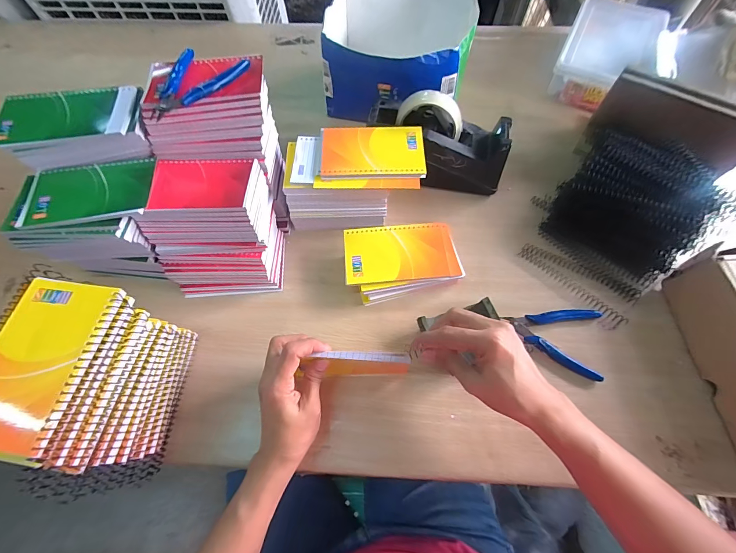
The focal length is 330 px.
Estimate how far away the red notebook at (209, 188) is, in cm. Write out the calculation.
Opposite edges: (150, 187), (256, 186)
True size across the view: about 11.9 cm
Size in the image = sqrt((256 - 150)^2 + (187 - 186)^2) = 106 px
Depth = focal length * true size / size in the image = 330 * 11.9 / 106 = 37.0 cm
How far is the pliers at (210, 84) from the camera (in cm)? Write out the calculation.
Opposite edges: (154, 109), (250, 64)
True size across the view: about 12.0 cm
Size in the image = sqrt((250 - 154)^2 + (109 - 64)^2) = 106 px
Depth = focal length * true size / size in the image = 330 * 12.0 / 106 = 37.4 cm
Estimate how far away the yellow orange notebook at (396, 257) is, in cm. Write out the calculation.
Opposite edges: (344, 258), (455, 249)
True size across the view: about 14.4 cm
Size in the image = sqrt((455 - 344)^2 + (258 - 249)^2) = 111 px
Depth = focal length * true size / size in the image = 330 * 14.4 / 111 = 42.8 cm
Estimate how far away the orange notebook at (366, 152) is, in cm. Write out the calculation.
Opposite edges: (321, 152), (424, 152)
True size across the view: about 13.1 cm
Size in the image = 424 - 321 = 103 px
Depth = focal length * true size / size in the image = 330 * 13.1 / 103 = 42.0 cm
